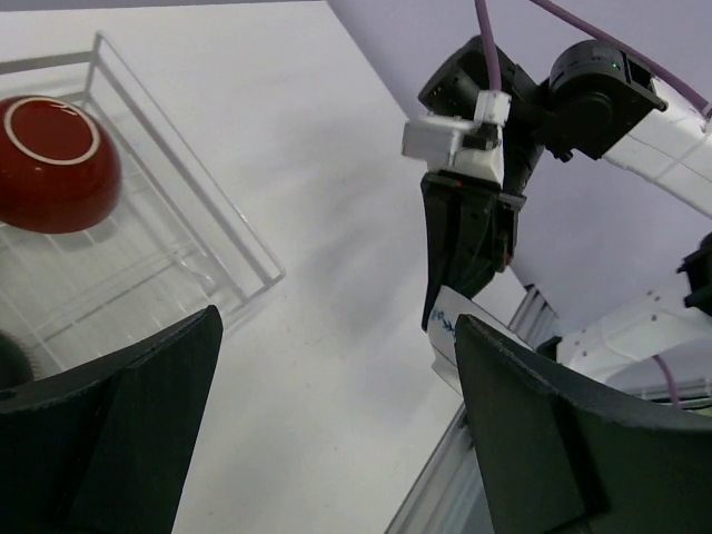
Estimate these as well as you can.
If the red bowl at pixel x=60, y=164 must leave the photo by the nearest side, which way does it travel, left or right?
Left
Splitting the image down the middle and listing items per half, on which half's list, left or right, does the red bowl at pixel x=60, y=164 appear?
Left
